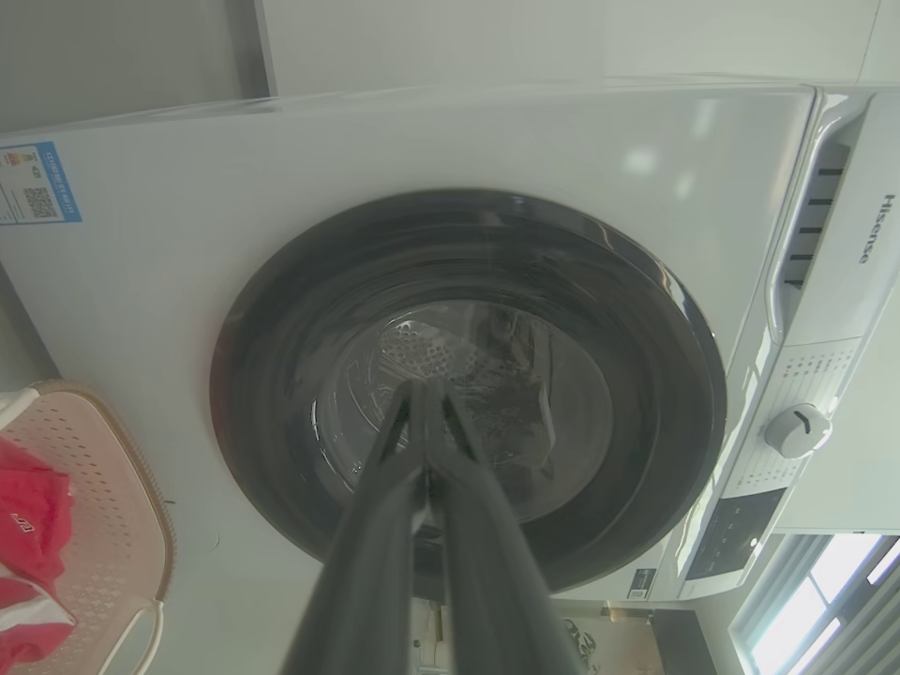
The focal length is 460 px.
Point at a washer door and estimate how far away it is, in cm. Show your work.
Location: (303, 300)
Edge pixels: (216, 348), (721, 418)
Apparent size = √((721 - 216)² + (418 - 348)²) = 510 px
Physical size ≈ 44.8 cm
Depth = focal length · physical size / apparent size = 460 · 44.8 / 510 = 40.4 cm
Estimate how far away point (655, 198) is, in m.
0.349
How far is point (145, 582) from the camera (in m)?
0.505
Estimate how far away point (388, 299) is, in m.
0.405
